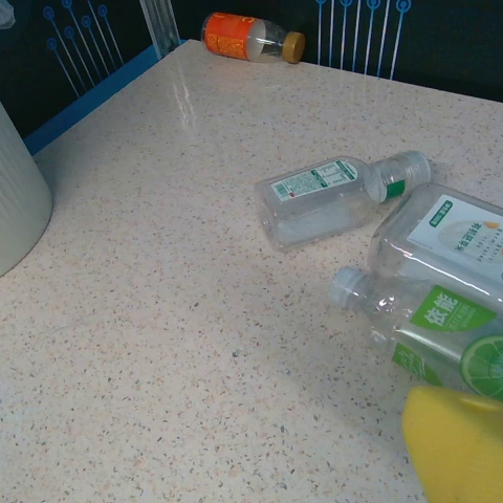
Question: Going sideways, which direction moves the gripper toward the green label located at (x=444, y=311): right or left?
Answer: right

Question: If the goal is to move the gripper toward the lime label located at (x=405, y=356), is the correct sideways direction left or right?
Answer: right

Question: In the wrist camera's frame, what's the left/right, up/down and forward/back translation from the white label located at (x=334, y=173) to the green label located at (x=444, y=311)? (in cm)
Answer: right by 4.2, down by 11.3, back by 9.6

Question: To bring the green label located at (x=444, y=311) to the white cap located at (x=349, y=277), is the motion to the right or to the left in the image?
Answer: left

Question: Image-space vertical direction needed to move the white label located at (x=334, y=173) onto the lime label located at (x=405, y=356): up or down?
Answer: down

